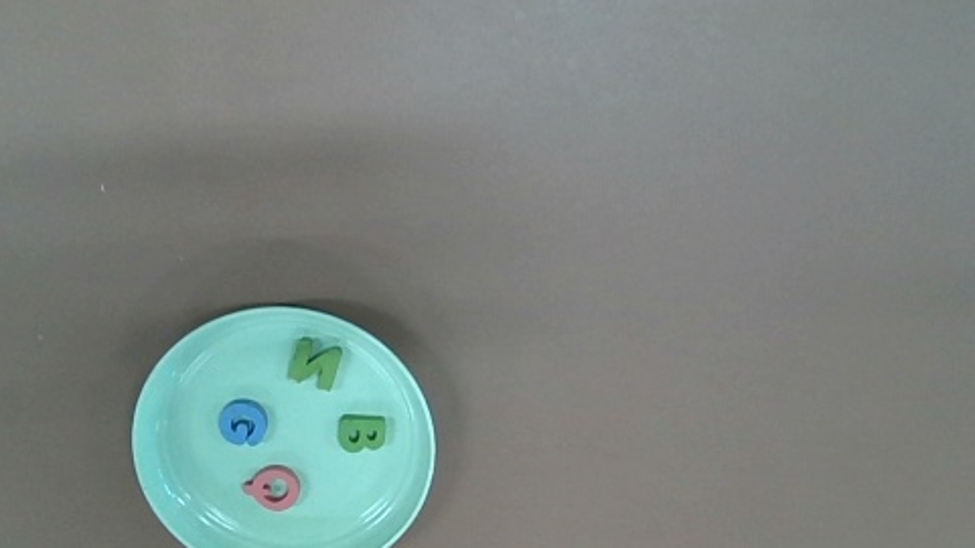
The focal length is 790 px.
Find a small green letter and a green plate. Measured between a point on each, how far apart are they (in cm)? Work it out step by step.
Small green letter: pixel (361, 433), depth ~ 53.4 cm
Green plate: pixel (284, 439), depth ~ 53.8 cm
Difference in the image plane ~ 5.4 cm
Depth difference = 53.8 - 53.4 = 0.4 cm
Distance = sqrt(difference in the image plane**2 + depth difference**2) = sqrt(5.4**2 + 0.4**2) = 5.4 cm
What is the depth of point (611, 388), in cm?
54.0
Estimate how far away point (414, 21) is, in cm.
46.9
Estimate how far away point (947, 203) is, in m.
0.513
